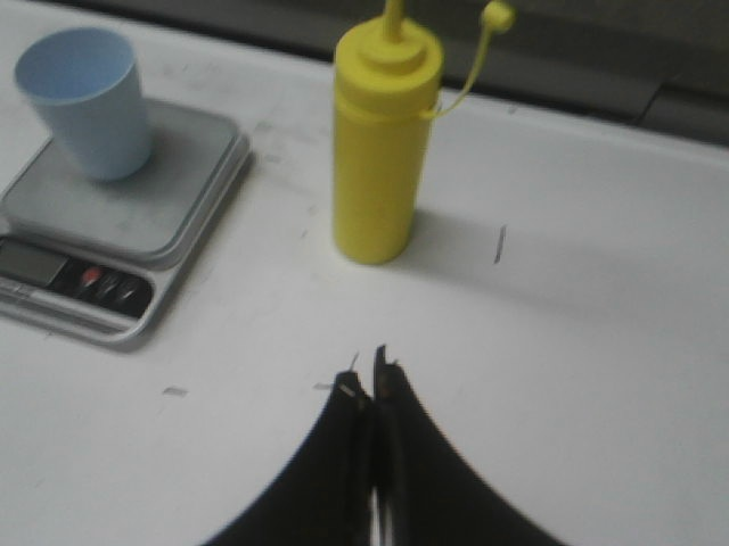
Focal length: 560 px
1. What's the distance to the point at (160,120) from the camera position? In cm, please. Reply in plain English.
The point at (160,120) sits 45.9 cm from the camera.
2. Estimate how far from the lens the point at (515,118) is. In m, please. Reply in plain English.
Along the camera's viewing axis, the point at (515,118) is 0.536 m out.
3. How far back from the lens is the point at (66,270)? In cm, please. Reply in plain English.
Along the camera's viewing axis, the point at (66,270) is 39.6 cm out.
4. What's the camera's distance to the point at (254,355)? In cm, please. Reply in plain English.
The depth of the point at (254,355) is 38.9 cm.
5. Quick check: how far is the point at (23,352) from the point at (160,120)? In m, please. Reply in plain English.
Straight-line distance, the point at (23,352) to the point at (160,120): 0.203 m.
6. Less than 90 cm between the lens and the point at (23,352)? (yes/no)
yes
